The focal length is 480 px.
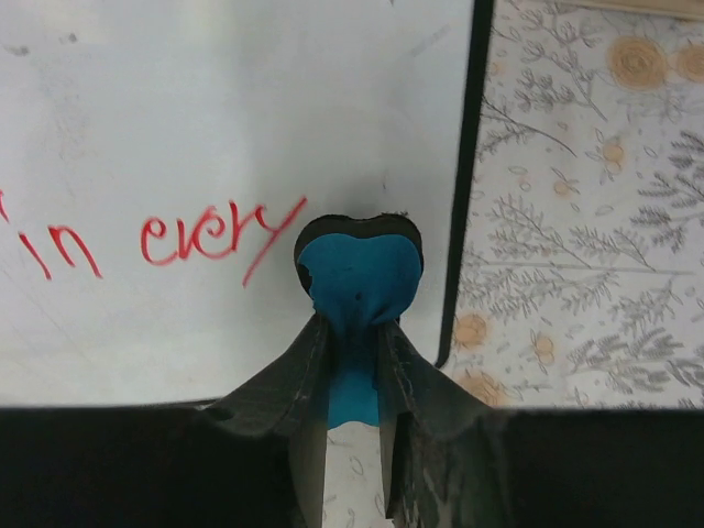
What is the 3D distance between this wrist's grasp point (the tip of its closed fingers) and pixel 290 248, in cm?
4.0

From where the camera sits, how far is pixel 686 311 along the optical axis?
0.917 feet

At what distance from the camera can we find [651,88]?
30.5 centimetres

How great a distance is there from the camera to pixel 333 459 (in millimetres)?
263

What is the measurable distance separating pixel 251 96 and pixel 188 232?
51 millimetres

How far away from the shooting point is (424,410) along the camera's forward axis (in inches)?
3.00

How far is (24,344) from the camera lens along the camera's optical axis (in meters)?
0.20

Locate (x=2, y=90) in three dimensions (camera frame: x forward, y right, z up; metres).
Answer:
(0.135, -0.099, 0.049)

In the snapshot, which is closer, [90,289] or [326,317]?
[326,317]

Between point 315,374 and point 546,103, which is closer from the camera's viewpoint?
point 315,374

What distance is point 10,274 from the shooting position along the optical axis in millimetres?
170

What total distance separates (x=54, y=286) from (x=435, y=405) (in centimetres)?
15.8

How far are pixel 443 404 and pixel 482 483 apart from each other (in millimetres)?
46

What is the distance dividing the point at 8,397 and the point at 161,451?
9.87 inches

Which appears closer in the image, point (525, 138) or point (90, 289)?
point (90, 289)

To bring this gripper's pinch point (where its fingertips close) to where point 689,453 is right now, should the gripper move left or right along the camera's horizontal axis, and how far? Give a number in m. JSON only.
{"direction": "right", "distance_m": 0.022}

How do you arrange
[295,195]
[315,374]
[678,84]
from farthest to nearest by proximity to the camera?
1. [678,84]
2. [295,195]
3. [315,374]

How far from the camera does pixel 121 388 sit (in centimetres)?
22.2

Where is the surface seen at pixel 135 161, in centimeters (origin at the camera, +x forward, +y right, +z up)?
(14.4, -6.5, 3.1)

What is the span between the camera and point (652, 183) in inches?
11.55

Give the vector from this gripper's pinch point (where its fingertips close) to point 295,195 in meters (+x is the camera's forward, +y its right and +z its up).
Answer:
(0.007, -0.019, 0.041)

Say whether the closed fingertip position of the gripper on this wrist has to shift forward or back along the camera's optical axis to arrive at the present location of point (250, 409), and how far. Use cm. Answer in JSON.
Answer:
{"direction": "back", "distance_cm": 7.2}

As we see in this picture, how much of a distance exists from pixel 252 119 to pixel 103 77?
0.04 metres

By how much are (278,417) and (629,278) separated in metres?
0.28

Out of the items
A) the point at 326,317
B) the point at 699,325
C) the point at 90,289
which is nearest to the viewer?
the point at 326,317

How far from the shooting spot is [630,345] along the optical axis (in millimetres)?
276

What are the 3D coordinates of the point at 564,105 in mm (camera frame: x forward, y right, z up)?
(302, 135, 101)
